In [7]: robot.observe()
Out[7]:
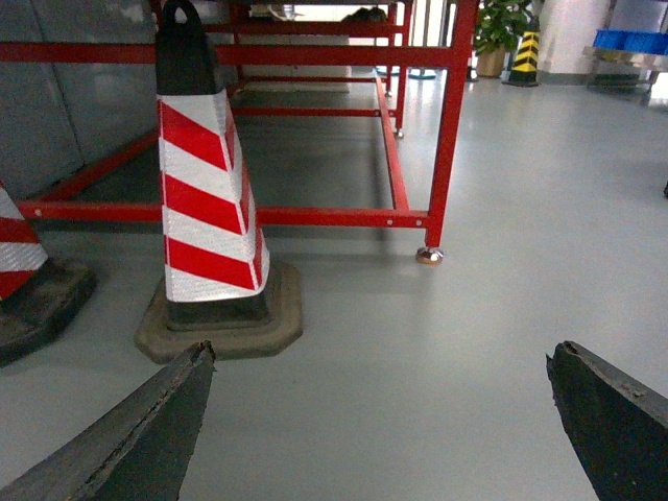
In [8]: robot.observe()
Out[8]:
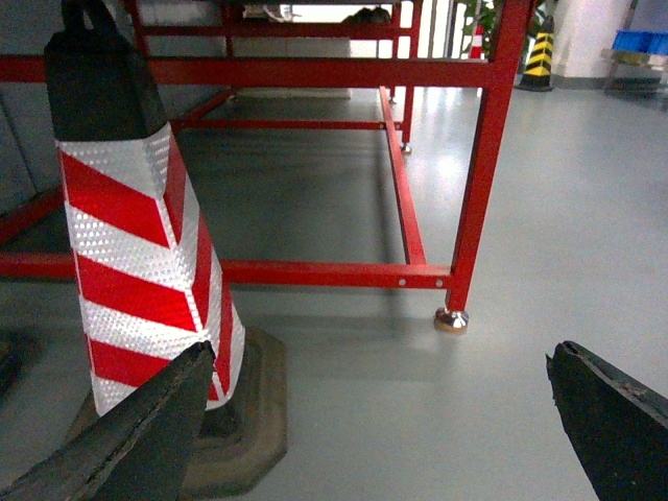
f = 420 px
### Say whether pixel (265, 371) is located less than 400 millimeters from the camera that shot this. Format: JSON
{"result": false}

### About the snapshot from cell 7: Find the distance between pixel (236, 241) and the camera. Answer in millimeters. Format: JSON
{"result_mm": 853}

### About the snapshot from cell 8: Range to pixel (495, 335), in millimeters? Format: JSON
{"result_mm": 954}

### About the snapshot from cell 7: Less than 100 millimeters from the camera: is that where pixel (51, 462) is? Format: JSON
{"result": true}

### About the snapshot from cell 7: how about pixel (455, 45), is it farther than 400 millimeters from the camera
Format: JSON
{"result": true}

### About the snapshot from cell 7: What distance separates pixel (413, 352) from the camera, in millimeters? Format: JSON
{"result_mm": 910}

